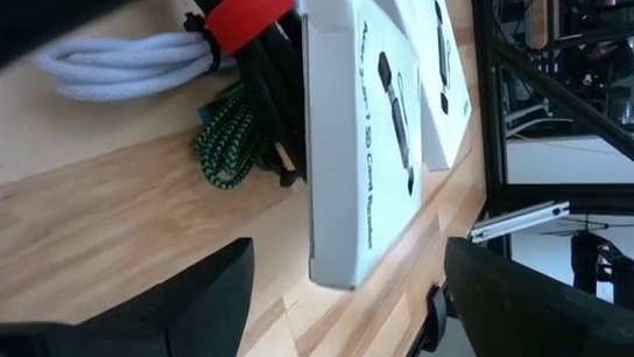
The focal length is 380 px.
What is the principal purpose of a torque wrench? A torque wrench is used to tighten fasteners to a specified torque.
Is the distance from the camera to the spot at (188, 58) greater than the distance to the spot at (184, 323)? Reply YES or NO. YES.
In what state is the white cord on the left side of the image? The white cord is gathered into a bundle.
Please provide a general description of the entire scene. A wooden surface holds white product boxes with printed pictures, alongside several bundled cords and a red strap. Dark gripper parts are visible along the lower edge. A black frame and assorted equipment appear in the background on the right.
Tell me: the spot at (249, 104) or the spot at (270, 41), which is nearer the camera? The spot at (270, 41).
Can you tell how far the red strap seen at (249, 9) is from the camera? 121 millimetres.
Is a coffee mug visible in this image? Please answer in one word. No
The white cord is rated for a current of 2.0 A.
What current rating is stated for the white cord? 2.0 A
